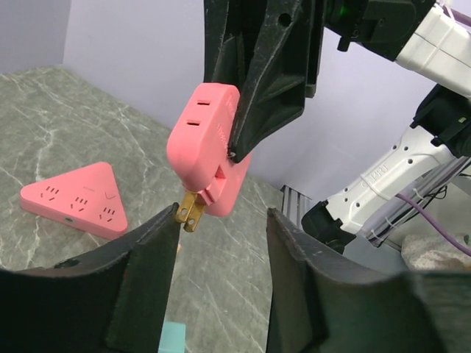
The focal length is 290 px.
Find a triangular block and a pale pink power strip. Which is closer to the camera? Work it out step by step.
Triangular block: at (81, 198), depth ≈ 42.5 cm
Pale pink power strip: at (199, 140), depth ≈ 12.4 cm
Comparison: 12.4 < 42.5
Answer: pale pink power strip
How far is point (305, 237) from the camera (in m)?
0.102
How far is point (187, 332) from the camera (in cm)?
38.5
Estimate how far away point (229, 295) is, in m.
0.462
